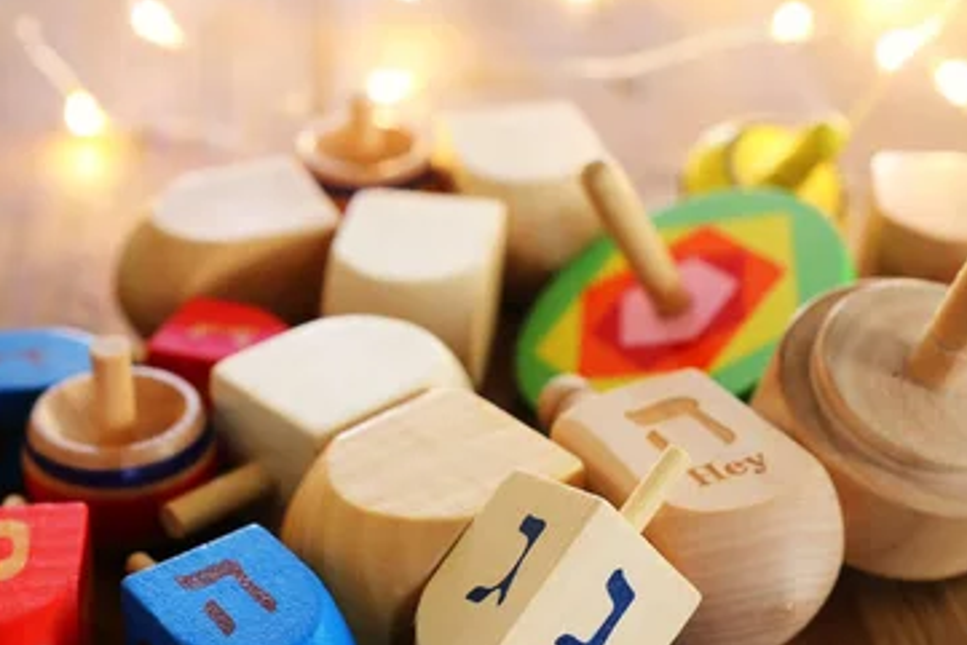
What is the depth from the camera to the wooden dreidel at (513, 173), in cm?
26.0
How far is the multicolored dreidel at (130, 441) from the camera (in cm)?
21.5
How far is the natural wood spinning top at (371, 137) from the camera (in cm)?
26.9
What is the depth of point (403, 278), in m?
0.240
